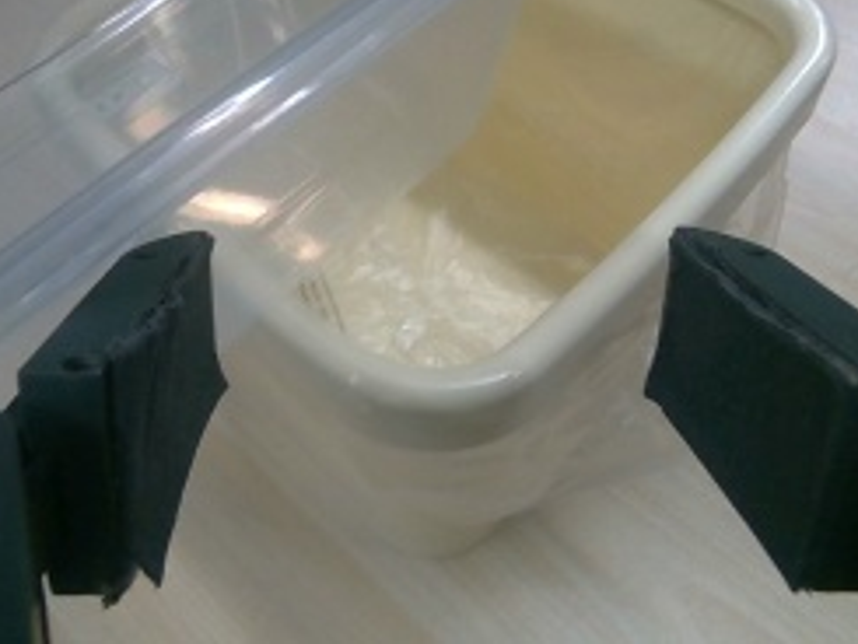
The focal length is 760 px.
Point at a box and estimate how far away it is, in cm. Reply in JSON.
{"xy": [390, 404], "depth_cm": 13.3}
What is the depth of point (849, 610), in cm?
23.8
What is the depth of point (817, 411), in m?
0.071
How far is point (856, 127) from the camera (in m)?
0.348
